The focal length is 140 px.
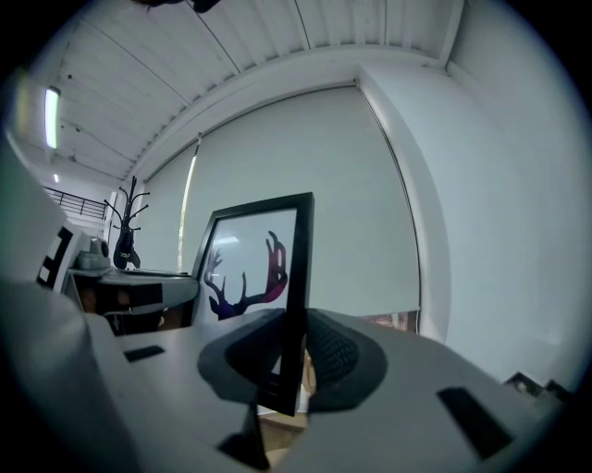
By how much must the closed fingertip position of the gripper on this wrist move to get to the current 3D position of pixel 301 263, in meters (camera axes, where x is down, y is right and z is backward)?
(-0.030, 0.010, -0.014)

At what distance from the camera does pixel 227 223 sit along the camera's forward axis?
6.17 inches

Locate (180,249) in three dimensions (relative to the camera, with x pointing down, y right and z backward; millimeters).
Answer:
(112, -1014, -1011)

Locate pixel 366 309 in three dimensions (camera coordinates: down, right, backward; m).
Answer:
(0.349, 0.336, -0.594)

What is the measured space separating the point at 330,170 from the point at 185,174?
154.8 centimetres

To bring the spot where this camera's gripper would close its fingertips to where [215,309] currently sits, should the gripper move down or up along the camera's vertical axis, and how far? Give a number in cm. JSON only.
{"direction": "down", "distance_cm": 2.4}

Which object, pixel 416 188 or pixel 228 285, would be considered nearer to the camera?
pixel 228 285

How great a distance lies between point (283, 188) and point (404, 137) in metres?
0.77

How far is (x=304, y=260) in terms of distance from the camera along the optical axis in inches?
4.75

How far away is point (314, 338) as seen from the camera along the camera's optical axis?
90mm

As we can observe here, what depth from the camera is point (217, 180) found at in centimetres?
101.1

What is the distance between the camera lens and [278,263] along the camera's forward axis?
12.5 cm

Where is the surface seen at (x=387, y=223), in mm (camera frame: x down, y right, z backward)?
(-71, 457, -640)

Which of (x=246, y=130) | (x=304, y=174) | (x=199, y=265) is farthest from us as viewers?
(x=246, y=130)

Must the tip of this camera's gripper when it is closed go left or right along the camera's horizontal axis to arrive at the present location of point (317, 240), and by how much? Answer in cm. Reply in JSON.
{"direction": "right", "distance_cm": 11.2}

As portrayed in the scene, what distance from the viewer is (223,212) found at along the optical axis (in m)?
0.16

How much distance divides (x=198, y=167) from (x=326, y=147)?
123.0 cm

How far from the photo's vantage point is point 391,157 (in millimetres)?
686

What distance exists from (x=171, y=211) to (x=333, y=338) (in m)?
1.80

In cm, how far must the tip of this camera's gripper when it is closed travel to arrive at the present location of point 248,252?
6.4

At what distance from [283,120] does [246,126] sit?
38.9 centimetres

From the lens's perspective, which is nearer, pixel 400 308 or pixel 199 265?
pixel 199 265

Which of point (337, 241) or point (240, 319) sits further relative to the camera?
point (337, 241)

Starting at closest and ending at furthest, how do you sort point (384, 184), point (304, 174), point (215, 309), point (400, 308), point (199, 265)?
point (215, 309)
point (199, 265)
point (400, 308)
point (384, 184)
point (304, 174)

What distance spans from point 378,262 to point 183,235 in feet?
4.77

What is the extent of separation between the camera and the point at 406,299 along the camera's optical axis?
1.808 ft

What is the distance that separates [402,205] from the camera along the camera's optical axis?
63.2 centimetres
